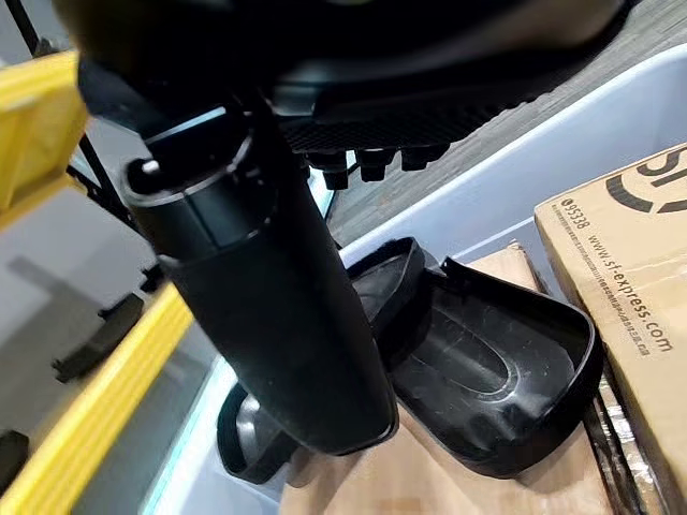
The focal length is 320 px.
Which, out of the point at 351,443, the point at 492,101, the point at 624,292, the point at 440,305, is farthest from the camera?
the point at 440,305

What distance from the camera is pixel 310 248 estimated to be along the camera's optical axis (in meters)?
0.06

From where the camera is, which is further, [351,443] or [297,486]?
[297,486]

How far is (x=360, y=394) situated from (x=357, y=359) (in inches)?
0.40

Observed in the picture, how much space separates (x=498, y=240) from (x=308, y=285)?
1.170 feet

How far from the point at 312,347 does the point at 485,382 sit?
0.23 m

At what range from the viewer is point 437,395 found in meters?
0.27

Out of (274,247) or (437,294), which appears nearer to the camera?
(274,247)

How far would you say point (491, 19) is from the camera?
45 millimetres

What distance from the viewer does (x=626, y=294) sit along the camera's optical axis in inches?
7.95

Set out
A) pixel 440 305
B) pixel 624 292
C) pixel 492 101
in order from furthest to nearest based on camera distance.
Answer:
pixel 440 305, pixel 624 292, pixel 492 101

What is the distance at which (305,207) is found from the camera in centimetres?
6.2

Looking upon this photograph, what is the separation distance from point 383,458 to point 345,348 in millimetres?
288

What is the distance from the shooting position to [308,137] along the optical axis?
0.212 ft

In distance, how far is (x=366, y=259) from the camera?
1.255 feet

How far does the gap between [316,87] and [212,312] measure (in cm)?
4.3

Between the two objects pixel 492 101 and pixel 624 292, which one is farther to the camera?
pixel 624 292

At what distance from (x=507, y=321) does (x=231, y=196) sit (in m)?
0.28

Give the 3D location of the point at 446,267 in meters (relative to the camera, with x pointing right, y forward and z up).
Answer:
(0.105, 0.323, 0.000)

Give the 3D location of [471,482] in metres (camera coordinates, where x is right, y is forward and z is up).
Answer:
(0.100, 0.247, -0.165)

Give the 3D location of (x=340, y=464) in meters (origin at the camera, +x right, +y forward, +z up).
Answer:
(-0.001, 0.322, -0.197)

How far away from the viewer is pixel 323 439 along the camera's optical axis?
0.09m

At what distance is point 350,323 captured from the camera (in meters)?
0.07
